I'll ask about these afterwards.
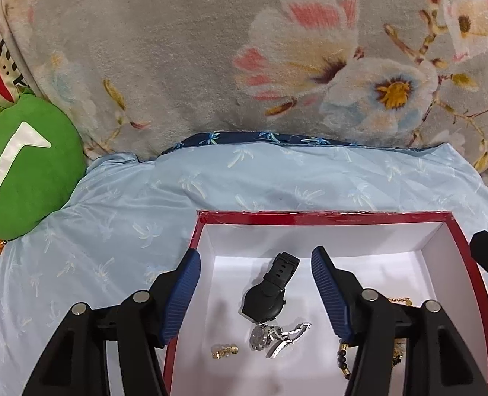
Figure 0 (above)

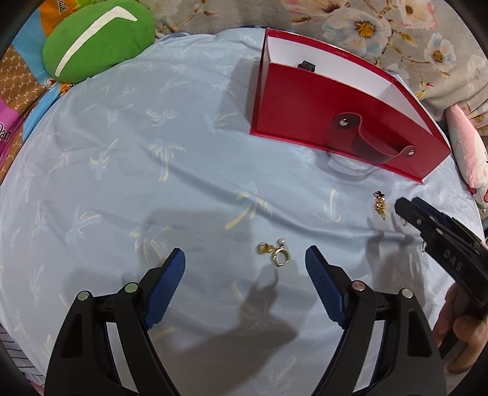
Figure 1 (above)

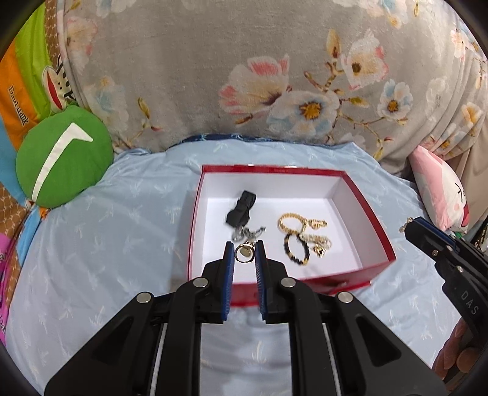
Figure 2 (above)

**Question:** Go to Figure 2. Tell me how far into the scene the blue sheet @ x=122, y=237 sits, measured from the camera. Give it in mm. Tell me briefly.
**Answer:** Roughly 323 mm.

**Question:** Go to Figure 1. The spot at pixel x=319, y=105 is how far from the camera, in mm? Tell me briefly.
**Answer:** Close to 166 mm.

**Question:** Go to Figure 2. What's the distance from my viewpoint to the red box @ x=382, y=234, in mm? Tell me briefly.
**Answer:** Roughly 267 mm.

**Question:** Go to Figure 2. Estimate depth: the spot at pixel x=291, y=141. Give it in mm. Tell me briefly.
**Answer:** Depth: 572 mm.

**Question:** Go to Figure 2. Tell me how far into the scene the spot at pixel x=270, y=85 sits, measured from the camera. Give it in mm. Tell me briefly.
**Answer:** Close to 413 mm.

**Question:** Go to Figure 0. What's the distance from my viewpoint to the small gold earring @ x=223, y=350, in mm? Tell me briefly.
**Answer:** Roughly 211 mm from the viewpoint.

